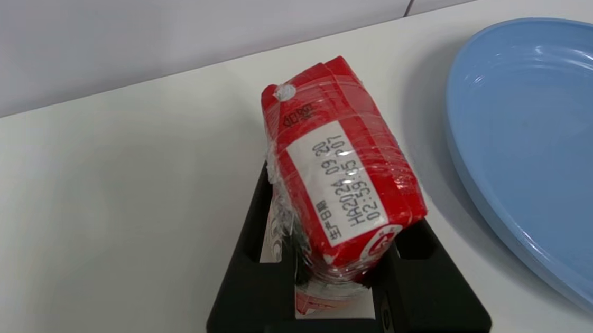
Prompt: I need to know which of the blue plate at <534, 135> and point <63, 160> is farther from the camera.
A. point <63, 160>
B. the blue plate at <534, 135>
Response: B

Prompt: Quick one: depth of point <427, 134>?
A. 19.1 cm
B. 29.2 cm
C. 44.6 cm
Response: A

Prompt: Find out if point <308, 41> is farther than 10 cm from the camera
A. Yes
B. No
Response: A

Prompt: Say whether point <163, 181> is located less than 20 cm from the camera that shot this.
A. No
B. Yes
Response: B

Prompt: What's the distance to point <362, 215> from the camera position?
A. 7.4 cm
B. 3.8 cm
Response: A

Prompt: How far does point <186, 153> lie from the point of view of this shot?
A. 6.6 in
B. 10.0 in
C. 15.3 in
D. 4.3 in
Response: A

